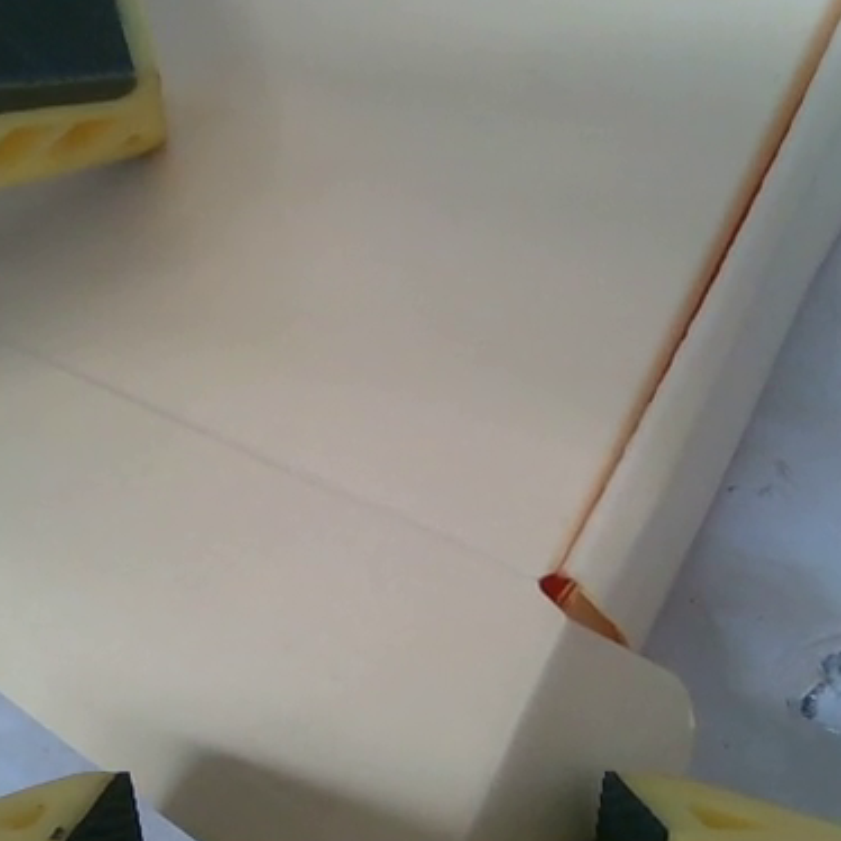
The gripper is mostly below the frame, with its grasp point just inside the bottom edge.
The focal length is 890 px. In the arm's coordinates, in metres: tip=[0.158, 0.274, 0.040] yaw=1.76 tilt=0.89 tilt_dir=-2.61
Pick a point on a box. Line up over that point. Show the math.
Box: at (318, 383)
Spot straight below the gripper: (370, 818)
Gap right in the image ≈ -0.001 m
Gap up in the image ≈ 0.046 m
Image right, in the arm's axes = (cos(yaw), sin(yaw)) = (cos(1.76), sin(1.76)) = (-0.188, 0.982)
Image up, in the arm's axes = (-sin(yaw), cos(yaw)) = (-0.982, -0.188)
Move = gap right · image right + gap up · image up = -0.001 · (-0.188, 0.982) + 0.046 · (-0.982, -0.188) = (-0.045, -0.010) m
Goal = tip + move = (0.158, 0.274) + (-0.045, -0.010) = (0.113, 0.264) m
Length of the move = √((-0.045)² + (-0.010)²) = 0.046 m
Lined up before moving (within 0.02 m)? 0.046 ≥ 0.02, so no
